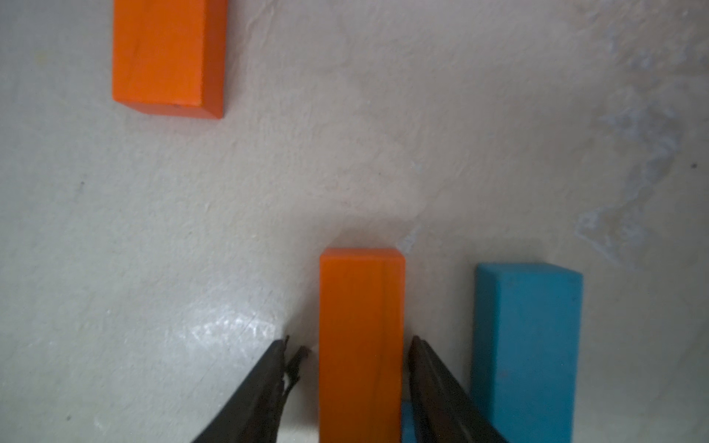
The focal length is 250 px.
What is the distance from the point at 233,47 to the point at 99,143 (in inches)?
2.36

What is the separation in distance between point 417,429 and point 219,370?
0.078 meters

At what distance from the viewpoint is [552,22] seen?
0.092 m

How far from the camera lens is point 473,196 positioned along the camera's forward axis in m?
0.095

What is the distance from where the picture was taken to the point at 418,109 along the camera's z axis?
0.305 feet

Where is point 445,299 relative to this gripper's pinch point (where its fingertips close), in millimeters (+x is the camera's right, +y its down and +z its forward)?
(37, -21, 3)

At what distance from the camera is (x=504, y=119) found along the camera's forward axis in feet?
0.307

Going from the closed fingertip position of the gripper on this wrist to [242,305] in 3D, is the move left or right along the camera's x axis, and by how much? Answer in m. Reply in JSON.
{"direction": "left", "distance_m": 0.043}

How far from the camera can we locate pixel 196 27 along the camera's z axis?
3.04 inches

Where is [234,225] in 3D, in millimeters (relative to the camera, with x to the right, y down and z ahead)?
(-44, 2, 95)

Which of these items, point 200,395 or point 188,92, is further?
point 200,395

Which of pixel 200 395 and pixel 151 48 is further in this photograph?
pixel 200 395

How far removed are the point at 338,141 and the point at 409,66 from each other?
0.037m

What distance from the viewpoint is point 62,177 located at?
0.093 metres

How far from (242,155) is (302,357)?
0.076 m

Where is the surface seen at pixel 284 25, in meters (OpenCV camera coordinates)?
(-0.024, -0.066, 0.090)

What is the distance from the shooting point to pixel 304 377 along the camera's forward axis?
0.100 metres

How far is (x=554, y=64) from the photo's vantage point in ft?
0.304

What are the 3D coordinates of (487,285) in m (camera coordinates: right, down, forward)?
(0.049, 0.022, 0.089)

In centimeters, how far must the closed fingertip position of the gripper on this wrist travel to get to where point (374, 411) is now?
1.8

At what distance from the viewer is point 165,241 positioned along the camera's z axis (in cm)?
9.5

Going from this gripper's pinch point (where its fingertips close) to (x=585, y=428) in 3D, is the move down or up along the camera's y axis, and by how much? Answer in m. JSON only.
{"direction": "down", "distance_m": 0.030}

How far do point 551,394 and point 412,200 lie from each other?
8.0 centimetres

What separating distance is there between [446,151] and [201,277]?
0.104m
